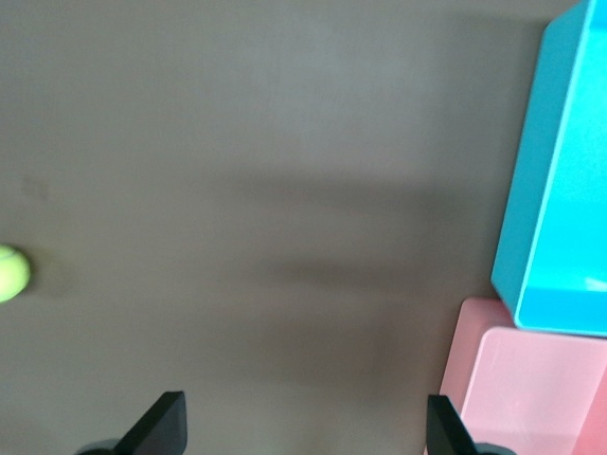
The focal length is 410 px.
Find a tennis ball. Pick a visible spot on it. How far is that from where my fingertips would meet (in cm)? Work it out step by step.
Where the fingertips would meet: at (310, 404), depth ~ 16.4 cm
Tennis ball: at (13, 272), depth ~ 47.8 cm
Ahead = object depth - fingertip depth = 47.8 - 16.4 = 31.4 cm
Right of the fingertips ~ -37.1 cm
Down from the fingertips ~ -4.0 cm
Straight-line distance = sqrt(ahead**2 + right**2 + down**2) = sqrt(31.4**2 + (-37.1)**2 + (-4.0)**2) = 48.8 cm
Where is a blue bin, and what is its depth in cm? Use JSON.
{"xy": [585, 256], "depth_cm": 50.7}
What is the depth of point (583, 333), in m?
0.437
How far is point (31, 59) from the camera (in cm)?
43.6
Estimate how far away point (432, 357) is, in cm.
55.3
